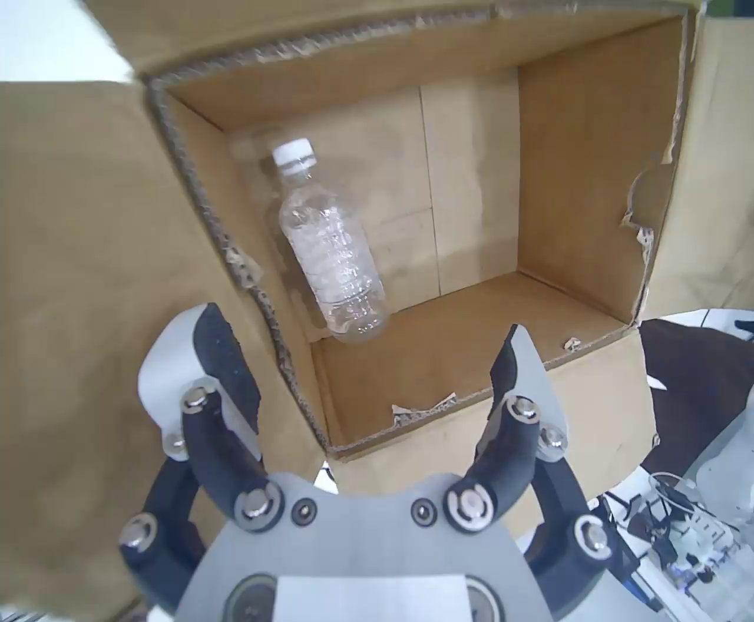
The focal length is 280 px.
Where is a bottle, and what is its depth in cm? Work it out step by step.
Pixel: (326, 236)
Opposite edges: (283, 145), (372, 336)
Size in the image = sqrt((372 - 283)^2 + (336 - 145)^2) = 211 px
Real size: about 18.2 cm
Depth = focal length * real size / size in the image = 280 * 18.2 / 211 = 24.2 cm
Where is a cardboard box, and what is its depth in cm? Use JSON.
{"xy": [503, 149], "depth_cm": 29.7}
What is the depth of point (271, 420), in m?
0.148
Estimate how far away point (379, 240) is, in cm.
30.6
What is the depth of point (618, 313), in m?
0.254
